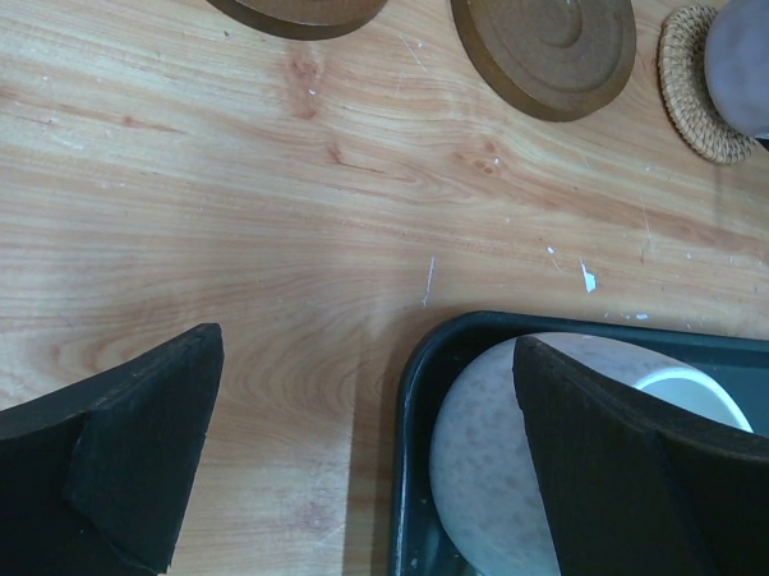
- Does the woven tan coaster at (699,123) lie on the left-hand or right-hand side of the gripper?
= right
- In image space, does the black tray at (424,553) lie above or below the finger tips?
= below
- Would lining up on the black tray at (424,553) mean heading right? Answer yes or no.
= yes
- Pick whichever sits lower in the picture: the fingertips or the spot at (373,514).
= the spot at (373,514)
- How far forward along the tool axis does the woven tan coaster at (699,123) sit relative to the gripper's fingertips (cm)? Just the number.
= 17.9
